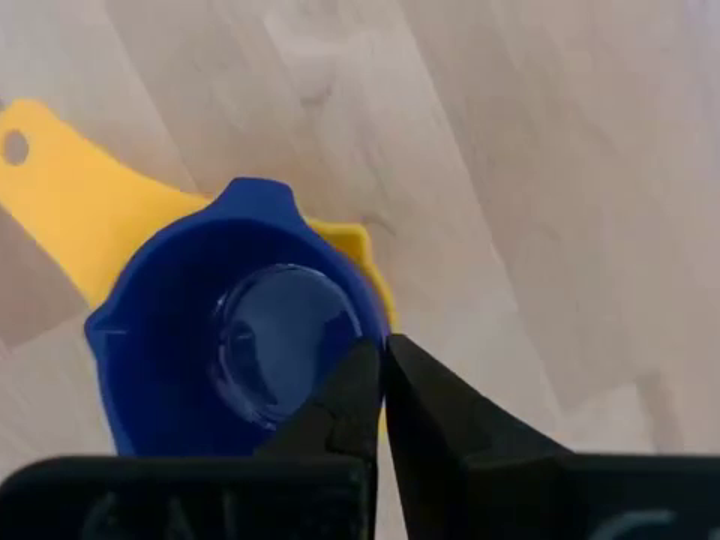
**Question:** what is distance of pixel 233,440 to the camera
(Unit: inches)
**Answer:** approximately 5.1 in

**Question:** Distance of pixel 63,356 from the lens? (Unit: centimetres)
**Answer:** approximately 17.5 cm

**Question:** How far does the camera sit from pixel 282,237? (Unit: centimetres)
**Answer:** approximately 11.7 cm

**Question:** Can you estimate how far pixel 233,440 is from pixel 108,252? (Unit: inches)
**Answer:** approximately 2.4 in

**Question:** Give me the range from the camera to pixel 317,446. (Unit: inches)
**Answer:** approximately 2.4 in

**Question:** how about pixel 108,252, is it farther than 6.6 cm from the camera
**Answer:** yes

